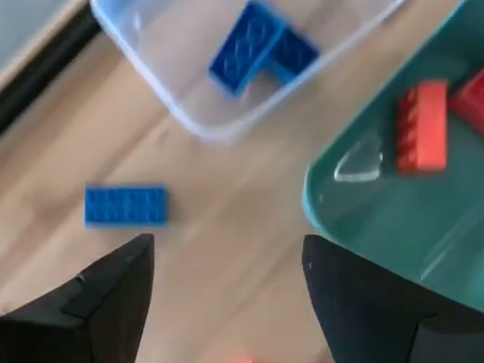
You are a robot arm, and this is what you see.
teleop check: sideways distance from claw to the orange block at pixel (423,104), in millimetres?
It's 149 mm right.
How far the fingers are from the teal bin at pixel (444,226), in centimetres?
23.8 cm from the fingertips.
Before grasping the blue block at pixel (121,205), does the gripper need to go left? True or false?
true
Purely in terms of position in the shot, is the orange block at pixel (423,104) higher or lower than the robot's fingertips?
In the shot, the orange block at pixel (423,104) appears higher than the robot's fingertips.
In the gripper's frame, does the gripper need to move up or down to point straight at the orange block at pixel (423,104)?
You'd move up.
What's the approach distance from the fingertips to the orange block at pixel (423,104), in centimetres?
Close to 15.8 cm.
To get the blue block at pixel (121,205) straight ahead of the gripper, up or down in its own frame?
Move the gripper down.
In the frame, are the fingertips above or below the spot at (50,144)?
In the frame, the fingertips are below the spot at (50,144).
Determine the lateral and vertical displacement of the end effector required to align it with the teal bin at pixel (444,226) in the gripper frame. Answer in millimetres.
Move 178 mm right and 61 mm down.
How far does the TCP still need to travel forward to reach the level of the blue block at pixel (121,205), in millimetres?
Close to 155 mm.
